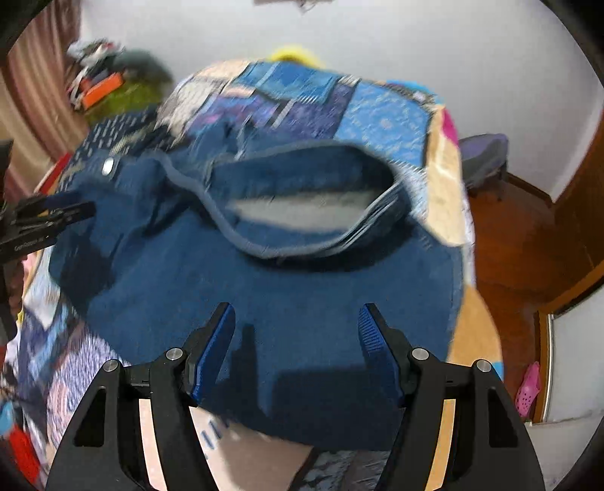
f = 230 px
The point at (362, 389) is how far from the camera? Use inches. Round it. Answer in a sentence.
The point at (362, 389) lies at roughly 5 in from the camera.
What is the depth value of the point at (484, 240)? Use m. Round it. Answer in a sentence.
The point at (484, 240) is at a depth of 0.85 m.
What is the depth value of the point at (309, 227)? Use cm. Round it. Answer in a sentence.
Relative to the camera, the point at (309, 227) sits at a depth of 18 cm.
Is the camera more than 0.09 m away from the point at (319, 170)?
yes
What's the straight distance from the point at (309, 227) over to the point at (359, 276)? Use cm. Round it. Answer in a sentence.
The distance from the point at (309, 227) to the point at (359, 276) is 5 cm.
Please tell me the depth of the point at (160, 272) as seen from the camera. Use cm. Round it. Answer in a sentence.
From where the picture was taken, the point at (160, 272) is about 18 cm away.
